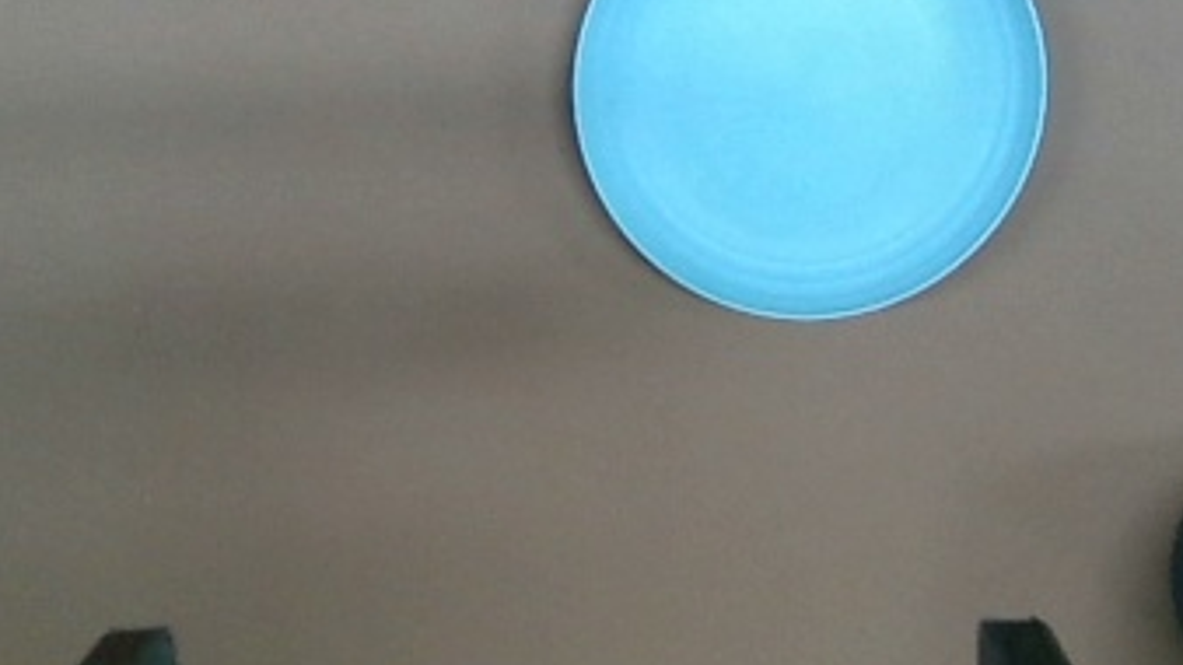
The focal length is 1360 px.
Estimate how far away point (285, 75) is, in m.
0.593
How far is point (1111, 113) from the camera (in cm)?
59.0
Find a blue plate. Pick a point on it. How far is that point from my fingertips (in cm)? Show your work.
Where the fingertips would meet: pixel (584, 642), depth: about 16.4 cm
Blue plate: pixel (806, 85), depth: about 58.6 cm
Ahead = object depth - fingertip depth = 58.6 - 16.4 = 42.2 cm
Right of the fingertips: about 6.8 cm
Down from the fingertips: about -8.7 cm
Distance = sqrt(ahead^2 + right^2 + down^2) = sqrt(42.2^2 + 6.8^2 + (-8.7)^2) = 43.6 cm
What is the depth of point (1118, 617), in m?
0.635
